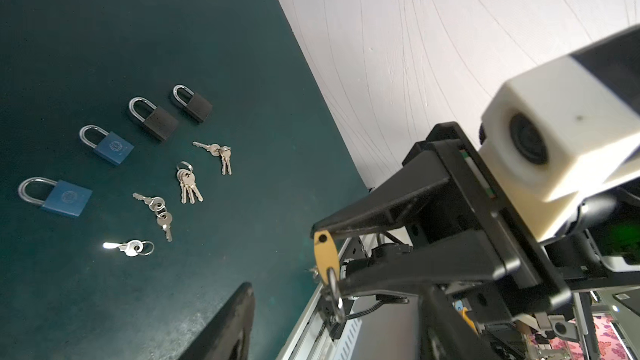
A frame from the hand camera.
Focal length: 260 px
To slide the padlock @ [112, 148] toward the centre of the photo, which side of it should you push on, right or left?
left
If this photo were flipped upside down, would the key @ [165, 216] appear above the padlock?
yes
